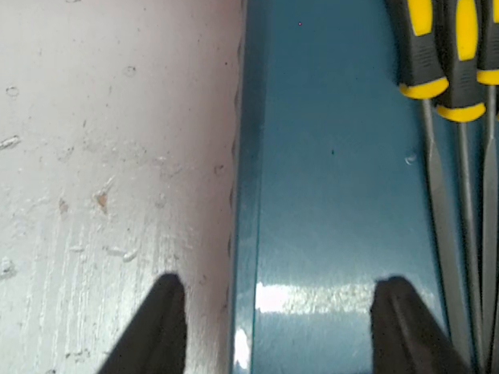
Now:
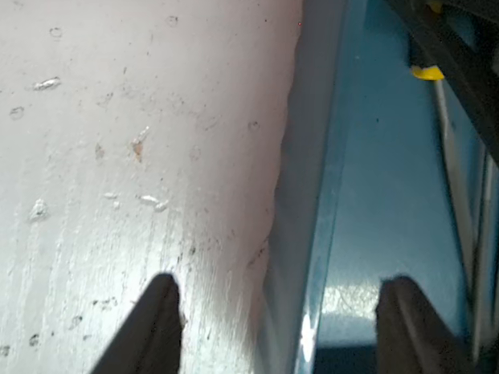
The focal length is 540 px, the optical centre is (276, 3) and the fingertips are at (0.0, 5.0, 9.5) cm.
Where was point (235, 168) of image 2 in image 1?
[202, 213]
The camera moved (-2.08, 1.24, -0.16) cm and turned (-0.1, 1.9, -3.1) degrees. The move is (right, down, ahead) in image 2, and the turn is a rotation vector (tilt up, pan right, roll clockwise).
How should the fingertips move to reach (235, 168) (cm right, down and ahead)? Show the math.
Match in image 1: (202, 213)
Lens distortion: small
Corrected for the turn = (202, 213) rotated by (0.1, -1.9, 3.1) degrees = (172, 208)
Shift in x = 172 − 235 = -63 px
Pixels from centre = 172 − 276 = -104 px
Depth = (focal length × move right − pixels from centre × move ahead) / shift = (540 × (-2.08) − (-104) × (-0.16)) / (-63) = (-1123.2 − 16.64) / (-63) = -1139.84 / (-63) = 18.1 cm
Right of the camera ≈ -1.4 cm
Down from the camera ≈ 5.2 cm
From the fingertips = (right, down, depth) − fingertips = (-1.4, 5.2, 18.1) − (0.0, 5.0, 9.5) = (-1.4, 0.2, 8.6) cm
Between the fingers? no
